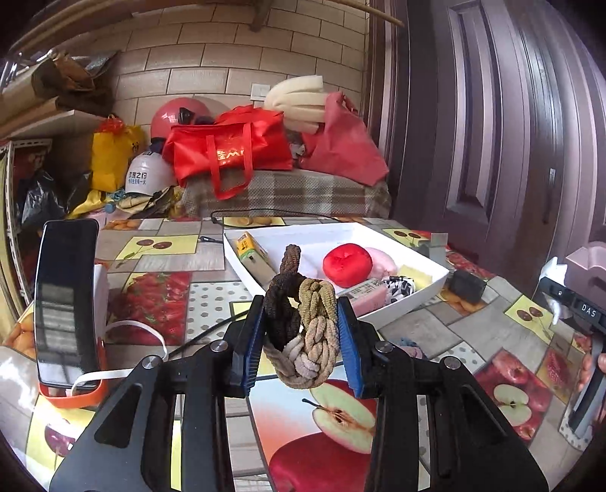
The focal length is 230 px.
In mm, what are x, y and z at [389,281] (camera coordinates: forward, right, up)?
(306, 123, -46)

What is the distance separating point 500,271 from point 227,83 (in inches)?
49.96

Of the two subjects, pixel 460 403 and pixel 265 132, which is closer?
pixel 460 403

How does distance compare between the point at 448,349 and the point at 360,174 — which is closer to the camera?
the point at 448,349

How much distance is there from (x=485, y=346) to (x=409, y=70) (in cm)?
96.0

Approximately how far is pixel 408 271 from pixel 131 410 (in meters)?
0.366

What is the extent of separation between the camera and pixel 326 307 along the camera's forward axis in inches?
4.19

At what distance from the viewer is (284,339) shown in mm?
102

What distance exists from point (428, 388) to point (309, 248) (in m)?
0.382

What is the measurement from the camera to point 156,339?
187 millimetres

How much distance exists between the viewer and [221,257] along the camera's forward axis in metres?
0.381

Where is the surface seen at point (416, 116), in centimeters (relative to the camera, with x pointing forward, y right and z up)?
(72.6, 45.4, 51.5)

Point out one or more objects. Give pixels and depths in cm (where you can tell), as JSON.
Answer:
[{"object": "fruit-print tablecloth", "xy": [159, 295], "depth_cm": 25.5}, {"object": "yellow box", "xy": [248, 244], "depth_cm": 29.6}, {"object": "black-and-white scrunchie", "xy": [398, 288], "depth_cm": 28.0}, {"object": "phone", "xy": [66, 303]}, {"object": "braided hair tie", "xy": [303, 322]}, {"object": "red cushion", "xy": [347, 265], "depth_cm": 30.0}]

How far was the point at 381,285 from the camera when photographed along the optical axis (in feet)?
0.799

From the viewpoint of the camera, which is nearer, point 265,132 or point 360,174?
point 265,132

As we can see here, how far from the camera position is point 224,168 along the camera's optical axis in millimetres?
625

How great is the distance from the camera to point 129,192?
63.1 centimetres

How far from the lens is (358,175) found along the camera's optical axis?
73.1 cm
